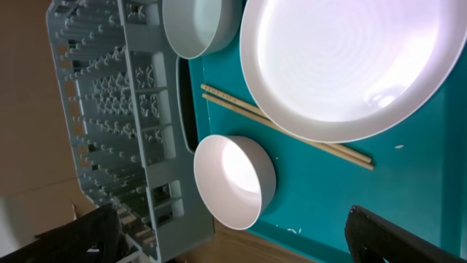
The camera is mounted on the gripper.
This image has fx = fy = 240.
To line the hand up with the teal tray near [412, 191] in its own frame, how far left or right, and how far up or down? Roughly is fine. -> right by 6 inches and down by 2 inches
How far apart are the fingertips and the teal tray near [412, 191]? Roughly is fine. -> about 7 inches
